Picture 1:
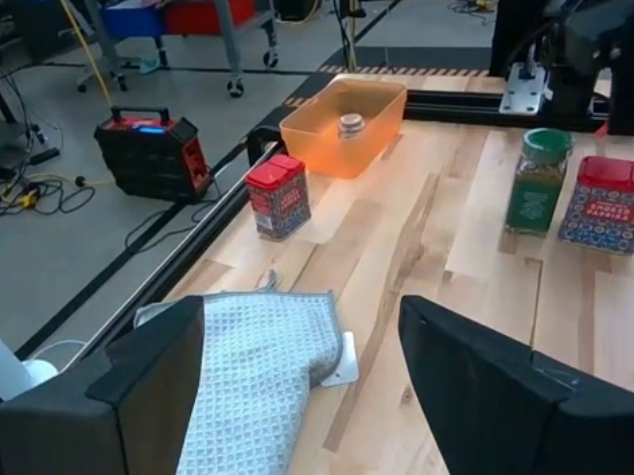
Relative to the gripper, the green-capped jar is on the right.
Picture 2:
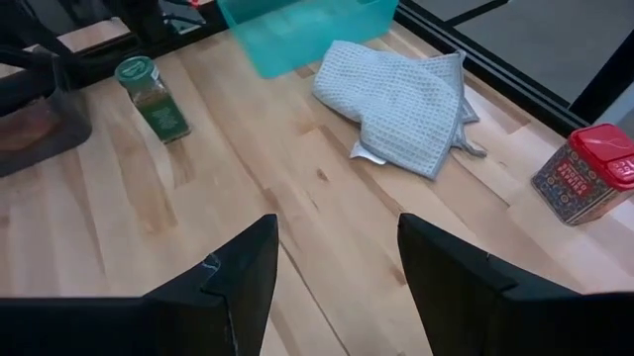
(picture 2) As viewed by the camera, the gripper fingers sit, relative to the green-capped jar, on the right.
